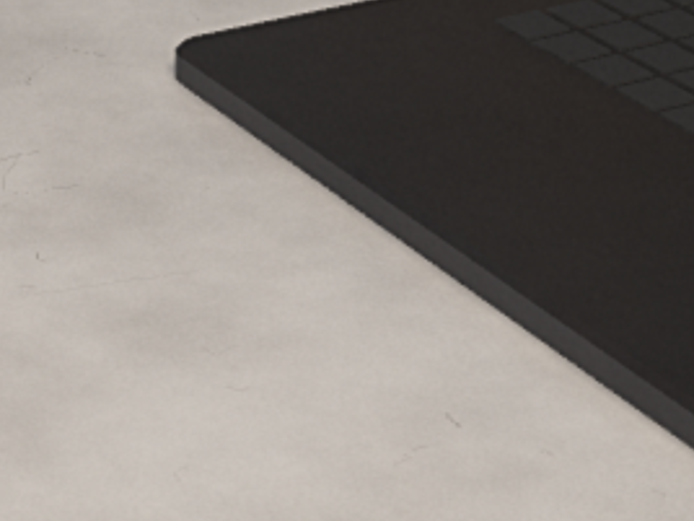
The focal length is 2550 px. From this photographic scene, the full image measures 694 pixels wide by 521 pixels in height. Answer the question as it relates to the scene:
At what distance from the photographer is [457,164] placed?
2.217ft

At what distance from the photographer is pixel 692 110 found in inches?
27.99

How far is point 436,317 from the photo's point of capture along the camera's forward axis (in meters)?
0.626

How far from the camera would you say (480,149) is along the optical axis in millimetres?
685
